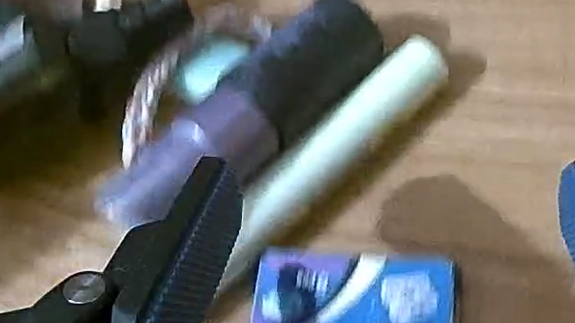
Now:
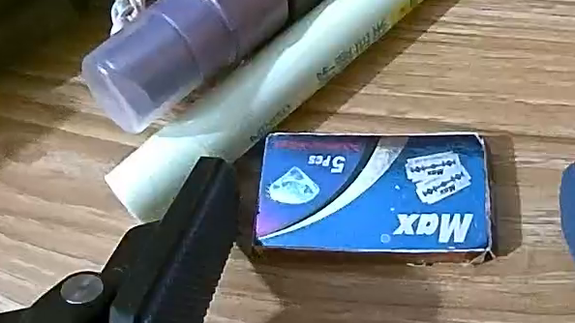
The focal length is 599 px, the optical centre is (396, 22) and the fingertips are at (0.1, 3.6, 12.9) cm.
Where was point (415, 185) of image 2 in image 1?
[389, 305]
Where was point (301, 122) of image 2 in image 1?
[291, 239]
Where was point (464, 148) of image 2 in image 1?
[435, 272]
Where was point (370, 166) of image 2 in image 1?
[350, 285]
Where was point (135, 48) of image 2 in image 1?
[140, 183]
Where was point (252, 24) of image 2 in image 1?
[245, 157]
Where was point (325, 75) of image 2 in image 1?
[312, 203]
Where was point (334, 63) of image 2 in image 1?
[320, 191]
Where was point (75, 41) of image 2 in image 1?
[92, 147]
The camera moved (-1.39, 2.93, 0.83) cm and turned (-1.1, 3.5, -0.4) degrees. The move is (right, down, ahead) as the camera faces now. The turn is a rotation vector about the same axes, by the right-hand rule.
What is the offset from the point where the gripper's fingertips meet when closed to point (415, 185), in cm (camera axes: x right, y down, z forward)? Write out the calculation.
Same point in image 1: (389, 305)
Lens distortion: too large to triangulate
Depth ≈ 12.0 cm
Right of the camera = (x - centre x) * depth / focal length = (415 - 396) * 12.0 / 599 = 0.4 cm
Down from the camera = (y - centre y) * depth / focal length = (185 - 22) * 12.0 / 599 = 3.3 cm
From the fingertips = (right, down, depth) - fingertips = (0.4, 3.3, 12.0) - (0.1, 3.6, 12.9) = (0.3, -0.3, -0.9) cm
Is that point where the fingertips would close? yes
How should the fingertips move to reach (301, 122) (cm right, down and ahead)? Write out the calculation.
Same point in image 1: (291, 239)
Lens distortion: too large to triangulate
Depth ≈ 13.9 cm
Right of the camera = (x - centre x) * depth / focal length = (301 - 396) * 13.9 / 599 = -2.2 cm
Down from the camera = (y - centre y) * depth / focal length = (122 - 22) * 13.9 / 599 = 2.3 cm
From the fingertips = (right, down, depth) - fingertips = (-2.2, 2.3, 13.9) - (0.1, 3.6, 12.9) = (-2.3, -1.3, 1.0) cm
Is that point where the fingertips would close? maybe
